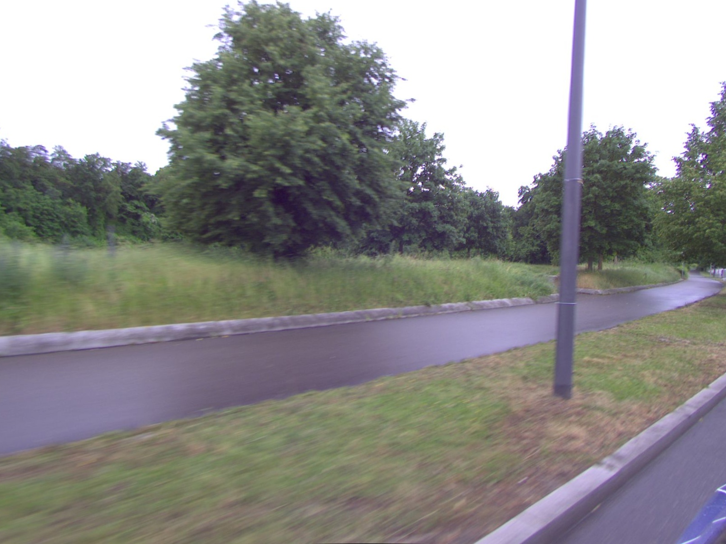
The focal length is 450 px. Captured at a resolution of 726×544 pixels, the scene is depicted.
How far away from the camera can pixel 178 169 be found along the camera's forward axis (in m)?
11.0

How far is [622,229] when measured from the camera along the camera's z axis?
25.4 metres

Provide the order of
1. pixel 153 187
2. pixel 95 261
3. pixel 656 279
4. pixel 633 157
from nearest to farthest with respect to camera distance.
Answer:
pixel 95 261, pixel 153 187, pixel 633 157, pixel 656 279

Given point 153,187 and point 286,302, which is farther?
point 153,187

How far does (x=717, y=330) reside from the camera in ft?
32.5

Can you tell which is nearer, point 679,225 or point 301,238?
point 301,238

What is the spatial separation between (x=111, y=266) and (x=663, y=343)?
10385 millimetres

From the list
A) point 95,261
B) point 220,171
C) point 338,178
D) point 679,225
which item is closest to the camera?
point 95,261

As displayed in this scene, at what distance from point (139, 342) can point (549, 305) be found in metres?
11.8

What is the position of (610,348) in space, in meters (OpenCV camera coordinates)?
(4.11, 1.22, 7.44)

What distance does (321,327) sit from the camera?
8.69m

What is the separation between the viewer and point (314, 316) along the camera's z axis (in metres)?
9.14

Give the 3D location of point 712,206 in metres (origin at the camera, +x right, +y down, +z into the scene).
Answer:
(12.13, -2.20, 15.42)

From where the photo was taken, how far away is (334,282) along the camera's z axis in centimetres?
1051

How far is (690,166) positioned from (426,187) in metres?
13.4

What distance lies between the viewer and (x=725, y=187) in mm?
15322

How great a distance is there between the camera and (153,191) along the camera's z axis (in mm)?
11180

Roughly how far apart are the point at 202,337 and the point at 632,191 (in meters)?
25.9

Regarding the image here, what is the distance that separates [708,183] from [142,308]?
1823cm

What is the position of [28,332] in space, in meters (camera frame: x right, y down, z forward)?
(-4.60, 0.80, 6.28)

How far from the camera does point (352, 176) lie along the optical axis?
1022 centimetres

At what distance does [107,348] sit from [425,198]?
2312cm
